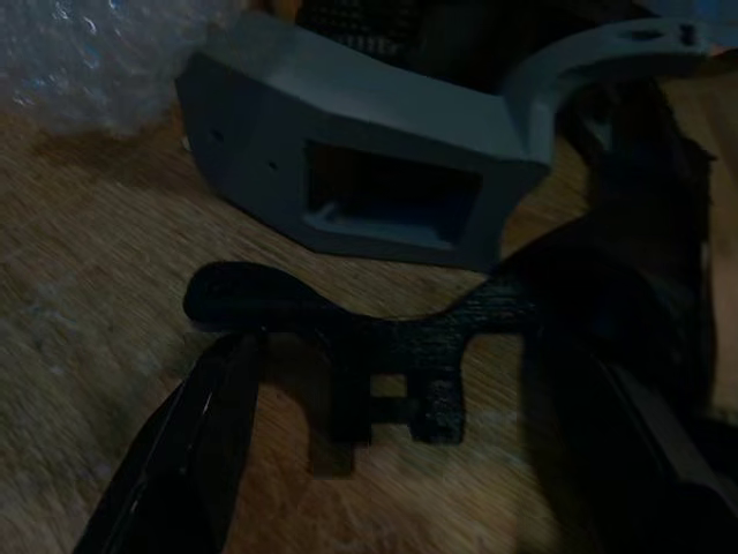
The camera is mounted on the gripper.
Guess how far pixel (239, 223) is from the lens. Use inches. 5.3
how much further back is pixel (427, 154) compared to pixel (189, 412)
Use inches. 1.2
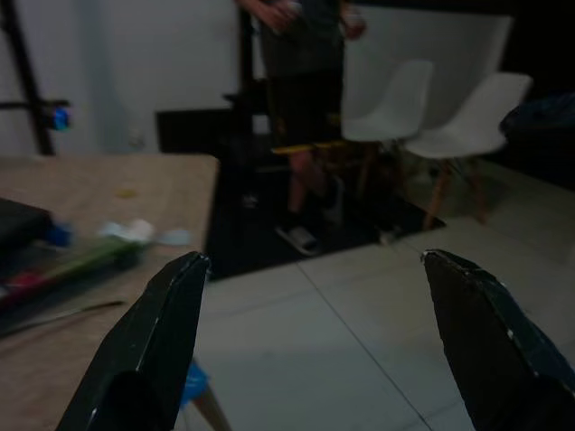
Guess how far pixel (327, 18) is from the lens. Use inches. 49.5
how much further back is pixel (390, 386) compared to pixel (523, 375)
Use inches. 34.5
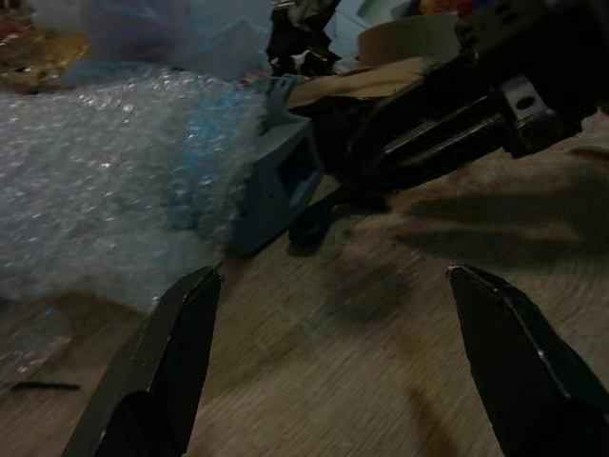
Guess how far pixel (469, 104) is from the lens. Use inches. 6.1
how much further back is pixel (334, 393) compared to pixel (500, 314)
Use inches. 2.5
